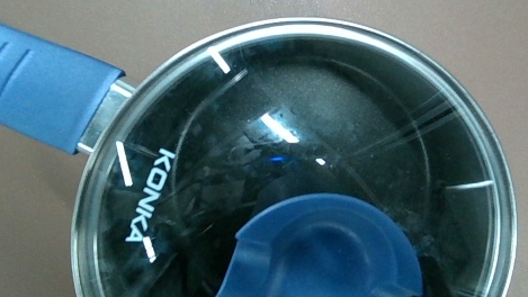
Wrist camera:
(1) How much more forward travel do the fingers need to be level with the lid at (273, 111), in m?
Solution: 0.029 m.
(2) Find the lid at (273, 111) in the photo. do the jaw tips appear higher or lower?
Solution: Lower.
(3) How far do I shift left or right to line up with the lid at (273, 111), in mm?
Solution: Left 12 mm.
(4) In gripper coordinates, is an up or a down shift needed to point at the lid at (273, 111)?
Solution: Up.
